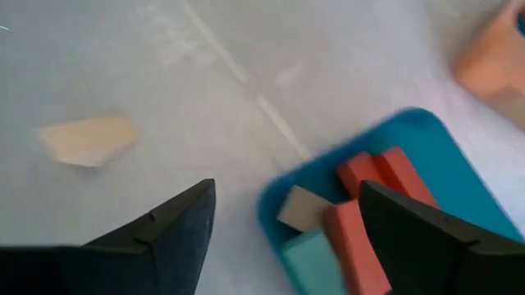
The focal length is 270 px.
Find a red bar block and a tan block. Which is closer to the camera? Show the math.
Red bar block: pixel (365, 277), depth ≈ 16.6 cm
Tan block: pixel (84, 142), depth ≈ 19.4 cm
Compare the depths: 16.6 < 19.4
Answer: red bar block
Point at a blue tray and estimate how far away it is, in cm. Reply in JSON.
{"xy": [413, 130], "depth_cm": 17.9}
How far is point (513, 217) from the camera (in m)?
0.219
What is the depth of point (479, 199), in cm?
16.2
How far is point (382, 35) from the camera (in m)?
0.253
